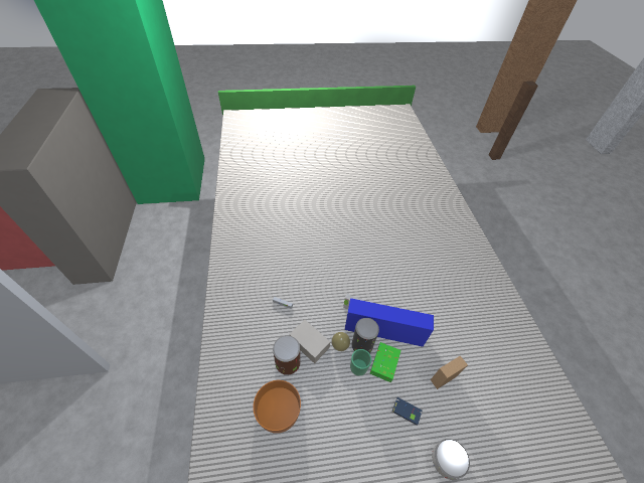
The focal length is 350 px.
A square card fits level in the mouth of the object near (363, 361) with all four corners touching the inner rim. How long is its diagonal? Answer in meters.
0.05
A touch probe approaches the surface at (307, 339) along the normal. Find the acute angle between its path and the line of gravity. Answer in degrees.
0
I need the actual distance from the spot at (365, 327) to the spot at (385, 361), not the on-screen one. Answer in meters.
0.13
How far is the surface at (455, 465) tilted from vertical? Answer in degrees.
90
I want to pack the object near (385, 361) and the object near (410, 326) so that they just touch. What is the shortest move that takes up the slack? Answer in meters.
0.03
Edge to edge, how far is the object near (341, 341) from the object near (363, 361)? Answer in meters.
0.03
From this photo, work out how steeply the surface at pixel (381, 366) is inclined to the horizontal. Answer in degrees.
0
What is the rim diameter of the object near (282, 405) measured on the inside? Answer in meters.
0.12
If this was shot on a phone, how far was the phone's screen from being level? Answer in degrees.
40
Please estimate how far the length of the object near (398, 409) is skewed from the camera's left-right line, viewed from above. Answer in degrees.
28
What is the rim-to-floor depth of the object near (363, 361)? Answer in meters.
0.06
